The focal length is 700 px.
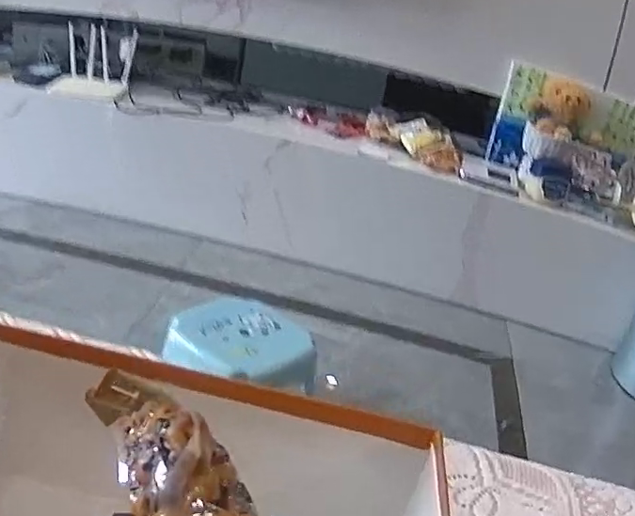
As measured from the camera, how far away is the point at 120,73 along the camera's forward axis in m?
1.845

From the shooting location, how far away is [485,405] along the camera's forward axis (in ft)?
4.561

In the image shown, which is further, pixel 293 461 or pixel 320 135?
pixel 320 135

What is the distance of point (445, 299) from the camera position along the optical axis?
5.815ft

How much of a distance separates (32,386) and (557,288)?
1.529m

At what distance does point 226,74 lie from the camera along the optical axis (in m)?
1.920

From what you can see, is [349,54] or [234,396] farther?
[349,54]

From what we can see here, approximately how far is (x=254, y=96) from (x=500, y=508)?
161.9 cm

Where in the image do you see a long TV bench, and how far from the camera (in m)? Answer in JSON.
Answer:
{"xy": [220, 167], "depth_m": 1.723}

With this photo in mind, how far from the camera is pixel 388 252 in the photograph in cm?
174.7

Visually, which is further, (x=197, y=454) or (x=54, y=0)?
(x=54, y=0)

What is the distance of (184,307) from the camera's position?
148.8cm

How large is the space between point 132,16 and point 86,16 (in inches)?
5.55

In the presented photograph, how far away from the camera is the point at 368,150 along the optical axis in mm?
1720

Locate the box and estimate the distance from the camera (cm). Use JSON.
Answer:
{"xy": [435, 481], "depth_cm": 34.6}

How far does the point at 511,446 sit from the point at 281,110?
1.076 metres

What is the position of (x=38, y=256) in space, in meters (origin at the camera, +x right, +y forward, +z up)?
(-0.648, 1.563, 0.016)

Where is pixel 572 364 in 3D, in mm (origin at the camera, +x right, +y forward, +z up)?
(627, 1633, -238)

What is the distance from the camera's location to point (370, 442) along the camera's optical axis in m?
0.374
